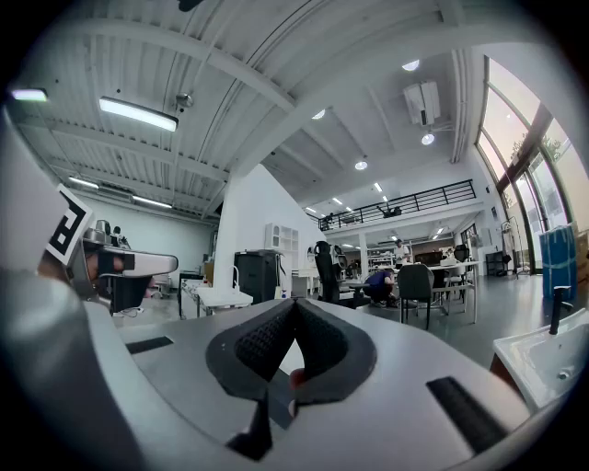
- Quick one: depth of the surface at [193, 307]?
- 5.2 feet
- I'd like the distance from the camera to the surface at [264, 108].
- 4.5 feet
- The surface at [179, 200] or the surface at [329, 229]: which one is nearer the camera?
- The surface at [179, 200]
